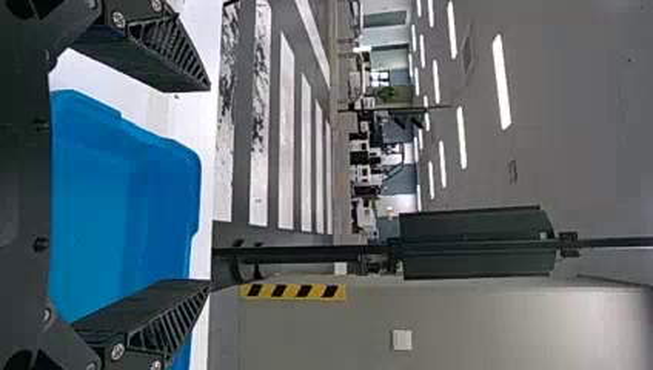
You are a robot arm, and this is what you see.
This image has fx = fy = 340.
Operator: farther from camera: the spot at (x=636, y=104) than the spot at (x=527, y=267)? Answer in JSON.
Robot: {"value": true}
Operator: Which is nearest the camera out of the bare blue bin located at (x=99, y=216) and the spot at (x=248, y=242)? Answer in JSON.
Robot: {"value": "bare blue bin located at (x=99, y=216)"}
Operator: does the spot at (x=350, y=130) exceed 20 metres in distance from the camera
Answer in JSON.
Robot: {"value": false}
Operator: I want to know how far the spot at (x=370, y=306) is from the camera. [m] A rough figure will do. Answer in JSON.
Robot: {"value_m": 2.3}
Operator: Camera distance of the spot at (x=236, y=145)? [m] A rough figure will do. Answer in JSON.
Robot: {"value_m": 2.5}
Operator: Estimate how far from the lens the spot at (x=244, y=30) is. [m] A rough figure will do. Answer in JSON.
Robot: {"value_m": 2.7}
